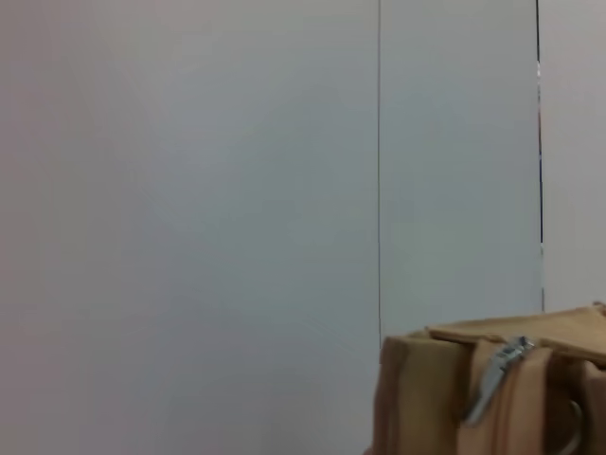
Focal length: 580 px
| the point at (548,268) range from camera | 89.8 cm |
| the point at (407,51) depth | 69.5 cm |
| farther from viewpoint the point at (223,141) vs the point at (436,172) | The point at (436,172) |
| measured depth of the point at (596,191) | 85.2 cm |
